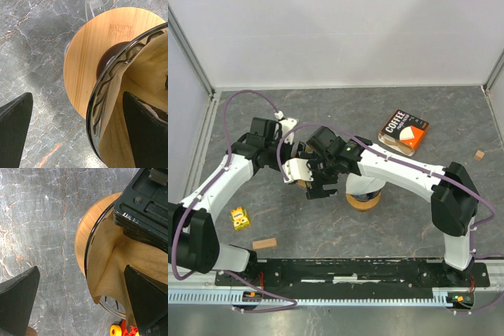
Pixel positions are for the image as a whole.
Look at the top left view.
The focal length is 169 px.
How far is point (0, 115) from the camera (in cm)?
9.2
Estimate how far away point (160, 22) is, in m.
0.155
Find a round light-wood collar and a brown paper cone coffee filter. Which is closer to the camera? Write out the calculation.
Round light-wood collar: at (86, 55), depth ≈ 15.3 cm
Brown paper cone coffee filter: at (165, 58), depth ≈ 12.5 cm
Comparison: 12.5 < 15.3
Closer to the camera: brown paper cone coffee filter
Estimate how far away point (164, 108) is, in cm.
13.4
